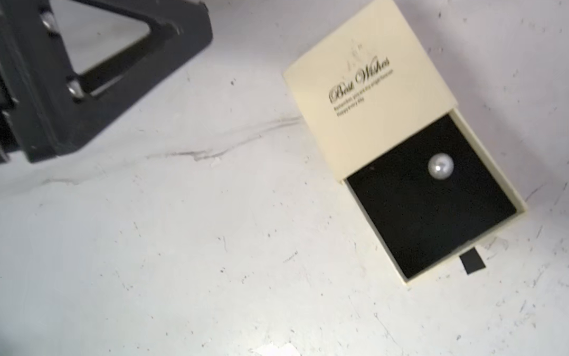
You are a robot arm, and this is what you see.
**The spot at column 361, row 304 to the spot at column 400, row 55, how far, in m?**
~0.148 m

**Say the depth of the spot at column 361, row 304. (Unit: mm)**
~231 mm

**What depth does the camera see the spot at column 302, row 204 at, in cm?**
~25.9 cm

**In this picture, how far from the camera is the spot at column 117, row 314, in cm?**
~31.1 cm

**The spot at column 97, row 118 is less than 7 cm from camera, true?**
no

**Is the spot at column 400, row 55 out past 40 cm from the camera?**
no

